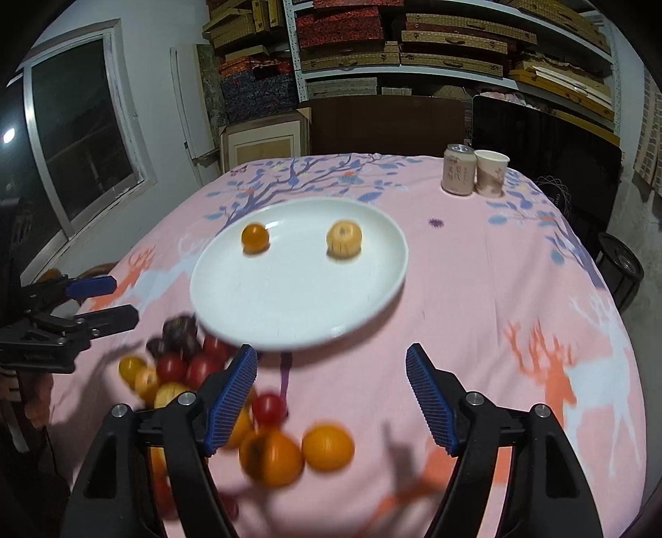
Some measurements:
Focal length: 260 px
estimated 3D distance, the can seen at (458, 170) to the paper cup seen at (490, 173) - 0.07 meters
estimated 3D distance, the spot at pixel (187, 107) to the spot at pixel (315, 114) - 0.82 meters
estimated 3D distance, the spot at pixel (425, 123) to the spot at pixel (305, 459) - 1.38 meters
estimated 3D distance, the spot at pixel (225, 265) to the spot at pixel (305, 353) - 0.17 meters
